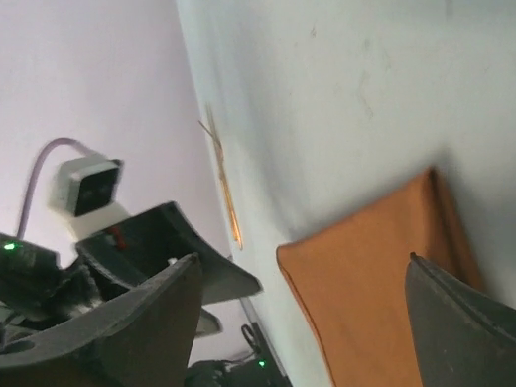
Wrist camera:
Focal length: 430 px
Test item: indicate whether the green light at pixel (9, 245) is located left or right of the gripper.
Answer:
left
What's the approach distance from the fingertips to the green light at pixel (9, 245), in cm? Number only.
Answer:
11.9
